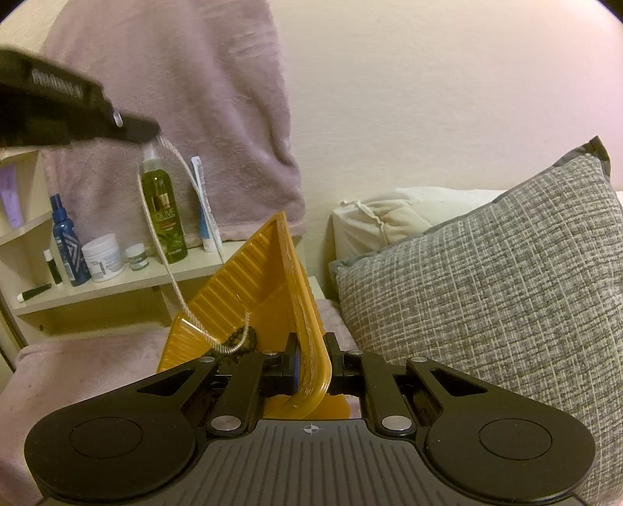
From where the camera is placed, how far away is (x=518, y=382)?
174mm

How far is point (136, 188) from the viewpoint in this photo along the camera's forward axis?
0.363m

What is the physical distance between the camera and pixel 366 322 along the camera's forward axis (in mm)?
323

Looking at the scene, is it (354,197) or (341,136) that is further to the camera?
(354,197)

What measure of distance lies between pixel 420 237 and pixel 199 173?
300 millimetres

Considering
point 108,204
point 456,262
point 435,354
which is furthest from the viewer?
point 108,204

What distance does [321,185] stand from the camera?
473 mm

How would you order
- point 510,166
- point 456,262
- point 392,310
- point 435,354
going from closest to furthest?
1. point 435,354
2. point 456,262
3. point 392,310
4. point 510,166

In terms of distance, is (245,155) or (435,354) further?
(245,155)

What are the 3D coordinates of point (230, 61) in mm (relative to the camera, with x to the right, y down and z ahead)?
(-111, -285, 318)

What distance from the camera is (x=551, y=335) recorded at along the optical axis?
16.8cm

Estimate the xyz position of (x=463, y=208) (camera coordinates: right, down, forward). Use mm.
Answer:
(217, -81, 362)

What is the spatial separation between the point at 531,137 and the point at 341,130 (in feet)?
1.702

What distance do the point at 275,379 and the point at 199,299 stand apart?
0.266 metres

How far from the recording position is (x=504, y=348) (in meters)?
0.193

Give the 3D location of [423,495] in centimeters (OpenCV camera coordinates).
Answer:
(1.8, 3.7, 3.3)

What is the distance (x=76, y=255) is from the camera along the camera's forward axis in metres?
0.341

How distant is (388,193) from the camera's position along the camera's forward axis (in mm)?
404

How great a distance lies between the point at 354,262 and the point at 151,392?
35.3cm

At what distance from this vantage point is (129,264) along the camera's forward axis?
1.302ft

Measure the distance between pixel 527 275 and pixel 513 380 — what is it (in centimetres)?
9.1

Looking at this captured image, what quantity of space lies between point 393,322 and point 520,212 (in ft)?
0.581
